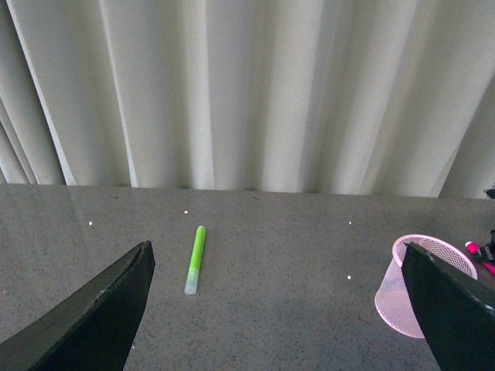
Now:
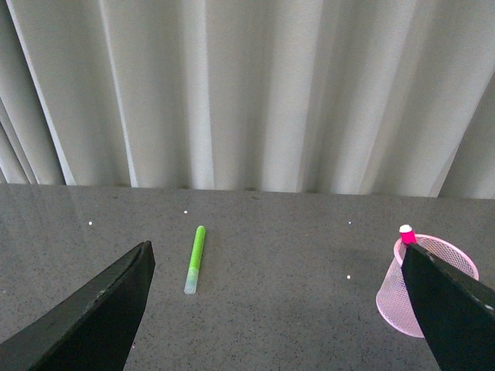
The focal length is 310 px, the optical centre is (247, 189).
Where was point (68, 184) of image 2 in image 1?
[68, 184]
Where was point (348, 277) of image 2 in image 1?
[348, 277]
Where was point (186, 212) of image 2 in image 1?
[186, 212]
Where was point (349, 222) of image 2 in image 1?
[350, 223]
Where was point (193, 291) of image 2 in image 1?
[193, 292]
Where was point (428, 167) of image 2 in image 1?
[429, 167]
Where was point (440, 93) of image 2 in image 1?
[441, 93]
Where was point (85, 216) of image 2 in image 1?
[85, 216]
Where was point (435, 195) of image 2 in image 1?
[436, 196]
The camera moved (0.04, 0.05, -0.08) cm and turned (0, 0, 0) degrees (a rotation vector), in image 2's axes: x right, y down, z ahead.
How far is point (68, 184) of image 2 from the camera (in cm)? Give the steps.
Same point in image 1: (68, 184)
Lens distortion: small
Without the rotation = (68, 184) rotated by (0, 0, 0) degrees = (68, 184)
Shift in x = 68 - 68 = 0 px, too small to triangulate
Depth: about 65.6 cm
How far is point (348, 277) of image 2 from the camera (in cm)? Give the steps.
Same point in image 1: (348, 277)
Lens distortion: small
Without the rotation = (348, 277) rotated by (0, 0, 0) degrees = (348, 277)
Shift in x = 348 - 348 = 0 px, too small to triangulate
Depth: about 46.5 cm
